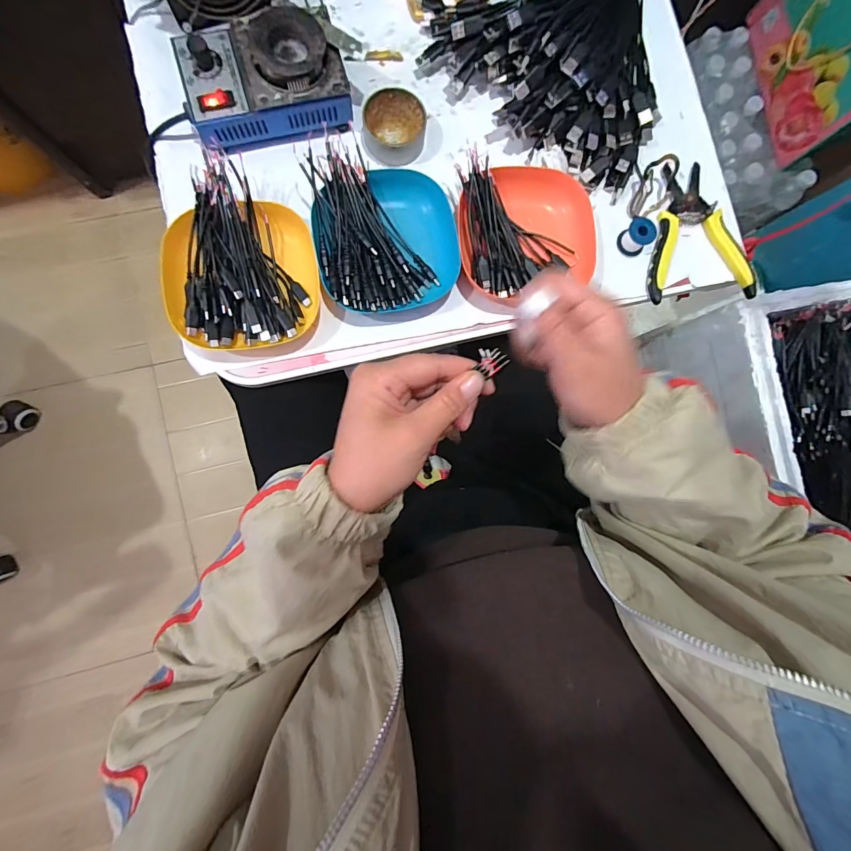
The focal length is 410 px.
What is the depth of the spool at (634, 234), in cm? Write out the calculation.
Edges: (652, 221), (620, 252)
Physical span ≈ 4.8 cm
Apparent span = √((652 − 620)² + (252 − 221)²) = 45 px
Distance = focal length × physical span / apparent span = 410 × 4.8 / 45 = 43.7 cm
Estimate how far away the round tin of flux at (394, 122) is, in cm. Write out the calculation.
Edges: (394, 87), (394, 166)
Physical span ≈ 8.2 cm
Apparent span = 166 − 87 = 79 px
Distance = focal length × physical span / apparent span = 410 × 8.2 / 79 = 42.6 cm
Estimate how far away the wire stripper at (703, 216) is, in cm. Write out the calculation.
Edges: (660, 161), (660, 302)
Physical span ≈ 15.5 cm
Apparent span = 302 − 161 = 141 px
Distance = focal length × physical span / apparent span = 410 × 15.5 / 141 = 45.1 cm
